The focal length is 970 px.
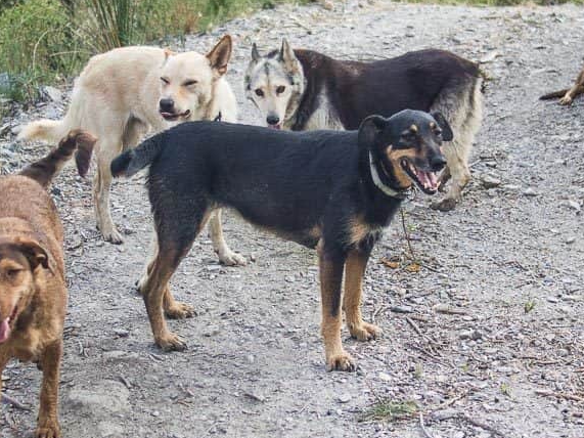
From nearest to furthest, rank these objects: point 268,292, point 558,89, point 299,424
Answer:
point 299,424 < point 268,292 < point 558,89

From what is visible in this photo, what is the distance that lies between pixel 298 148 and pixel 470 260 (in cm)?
175

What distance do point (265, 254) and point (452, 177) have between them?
1.58 meters

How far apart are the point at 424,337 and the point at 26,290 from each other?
2397 millimetres

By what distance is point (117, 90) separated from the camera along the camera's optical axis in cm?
625

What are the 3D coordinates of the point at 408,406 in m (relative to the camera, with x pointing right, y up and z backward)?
(0.53, -0.87, -4.65)

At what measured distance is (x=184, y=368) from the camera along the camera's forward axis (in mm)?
4948

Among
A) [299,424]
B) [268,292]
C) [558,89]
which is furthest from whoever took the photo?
[558,89]

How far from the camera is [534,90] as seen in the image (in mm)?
9046

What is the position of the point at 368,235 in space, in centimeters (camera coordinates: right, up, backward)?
(39, -8, -503)

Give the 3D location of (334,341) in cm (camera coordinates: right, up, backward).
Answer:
(21, -61, -494)

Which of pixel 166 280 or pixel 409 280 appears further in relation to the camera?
pixel 409 280

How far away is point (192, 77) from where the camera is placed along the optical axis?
590cm

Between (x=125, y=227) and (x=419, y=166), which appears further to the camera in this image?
(x=125, y=227)

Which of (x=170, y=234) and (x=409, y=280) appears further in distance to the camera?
(x=409, y=280)

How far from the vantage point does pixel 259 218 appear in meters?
5.16

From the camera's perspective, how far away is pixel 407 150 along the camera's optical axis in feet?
15.6

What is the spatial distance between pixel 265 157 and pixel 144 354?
120cm

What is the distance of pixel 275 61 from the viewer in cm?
682

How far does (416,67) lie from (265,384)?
3072mm

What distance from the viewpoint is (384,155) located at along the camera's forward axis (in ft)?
15.9

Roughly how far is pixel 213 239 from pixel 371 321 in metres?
1.24

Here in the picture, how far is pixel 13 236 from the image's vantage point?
3.85 metres
